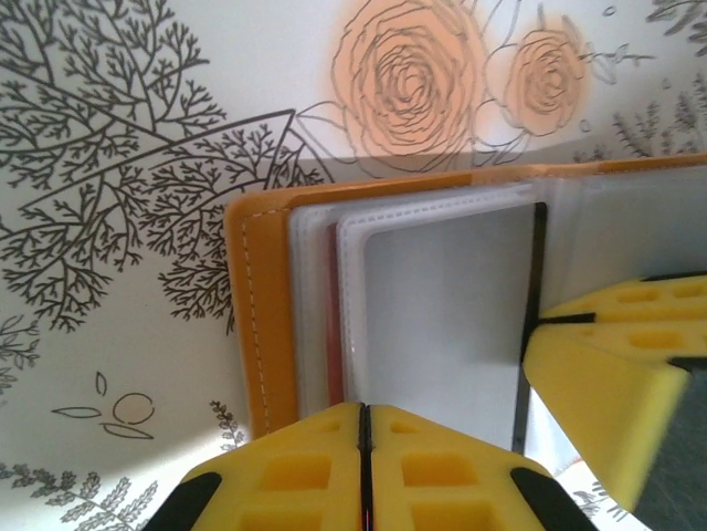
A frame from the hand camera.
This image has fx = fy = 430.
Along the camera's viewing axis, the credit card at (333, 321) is 9 cm out.
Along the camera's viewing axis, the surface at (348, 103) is 9 cm out.
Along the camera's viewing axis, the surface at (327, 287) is 9 cm out.
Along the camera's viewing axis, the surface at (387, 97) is 9 cm out.
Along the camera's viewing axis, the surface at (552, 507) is 5 cm out.
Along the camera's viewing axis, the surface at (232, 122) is 8 cm out.
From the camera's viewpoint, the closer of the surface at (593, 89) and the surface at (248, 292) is the surface at (248, 292).
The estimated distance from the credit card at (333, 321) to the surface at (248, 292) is 2 cm.
